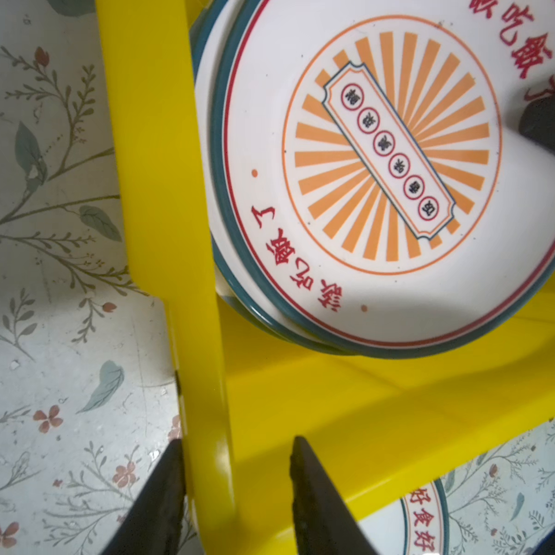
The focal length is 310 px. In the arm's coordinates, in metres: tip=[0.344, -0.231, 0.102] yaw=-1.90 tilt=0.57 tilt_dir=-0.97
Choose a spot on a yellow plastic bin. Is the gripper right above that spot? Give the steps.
Yellow plastic bin: pixel (395, 421)
Where the gripper would land: (234, 458)
Error right in the image ≈ 0.074 m
Error up in the image ≈ -0.005 m (measured in the arm's xy plane; from this camera angle, the point appears above the landing spot)
Image right, in the arm's axes = (cos(yaw), sin(yaw)) = (cos(-1.90), sin(-1.90)) = (-0.323, -0.946)
Image up, in the arm's axes = (-sin(yaw), cos(yaw)) = (0.946, -0.323)
Move = error right * image right + error up * image up = 0.074 * (-0.323, -0.946) + (-0.005) * (0.946, -0.323) = (-0.029, -0.068) m
Target = tip + move = (0.344, -0.231) + (-0.029, -0.068) = (0.315, -0.299) m
Length of the move = sqrt((-0.029)^2 + (-0.068)^2) = 0.074 m
Lined up (within 0.02 m)? 0.074 >= 0.02, so no
